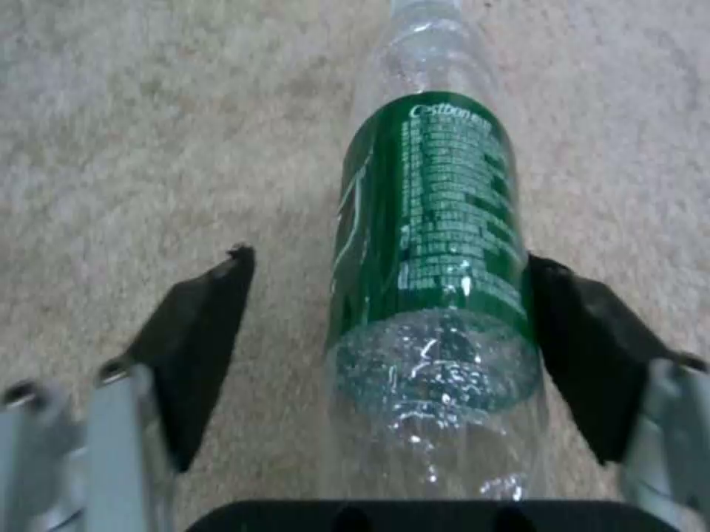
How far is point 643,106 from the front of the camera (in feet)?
0.612

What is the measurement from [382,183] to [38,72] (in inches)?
5.75

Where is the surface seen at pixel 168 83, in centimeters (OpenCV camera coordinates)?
(-7.9, -5.8, 15.0)

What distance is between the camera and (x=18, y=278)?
0.392ft

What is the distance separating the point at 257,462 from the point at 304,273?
50 mm

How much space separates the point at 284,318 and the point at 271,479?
0.040 m

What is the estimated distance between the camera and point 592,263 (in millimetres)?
154

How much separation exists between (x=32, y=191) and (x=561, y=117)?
8.88 inches

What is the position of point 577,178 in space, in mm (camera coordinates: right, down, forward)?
(103, -31, 166)

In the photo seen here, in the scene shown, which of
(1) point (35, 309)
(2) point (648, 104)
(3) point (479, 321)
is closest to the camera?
(3) point (479, 321)

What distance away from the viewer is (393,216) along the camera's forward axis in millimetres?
96

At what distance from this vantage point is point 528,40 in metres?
0.189

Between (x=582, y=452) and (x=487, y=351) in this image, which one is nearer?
(x=487, y=351)

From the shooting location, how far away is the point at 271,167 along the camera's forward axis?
14.5cm

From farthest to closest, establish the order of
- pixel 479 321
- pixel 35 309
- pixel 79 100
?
pixel 79 100, pixel 35 309, pixel 479 321

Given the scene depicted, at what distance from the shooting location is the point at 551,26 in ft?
0.640

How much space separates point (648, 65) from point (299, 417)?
0.229m

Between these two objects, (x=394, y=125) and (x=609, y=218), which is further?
(x=609, y=218)

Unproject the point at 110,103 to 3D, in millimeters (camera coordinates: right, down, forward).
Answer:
(-98, -49, 144)

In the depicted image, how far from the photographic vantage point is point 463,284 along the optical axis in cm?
8.7

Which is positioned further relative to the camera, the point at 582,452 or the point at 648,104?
the point at 648,104

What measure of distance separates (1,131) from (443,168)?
161mm

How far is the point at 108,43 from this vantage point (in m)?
0.152
